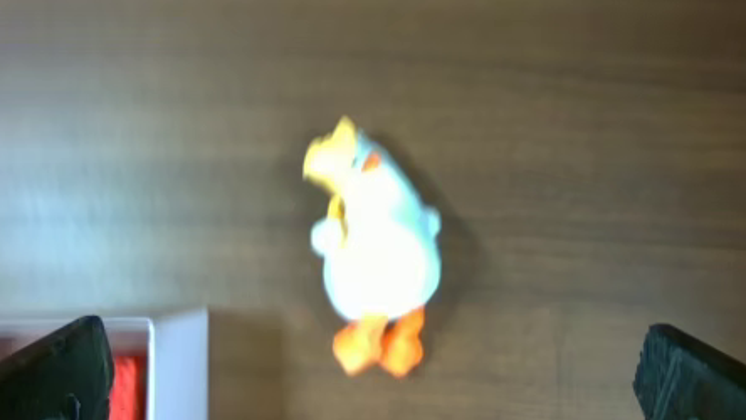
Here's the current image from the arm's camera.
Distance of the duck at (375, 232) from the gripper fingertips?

0.244 m

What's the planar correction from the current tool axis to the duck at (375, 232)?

left: 0.006 m, then down: 0.118 m

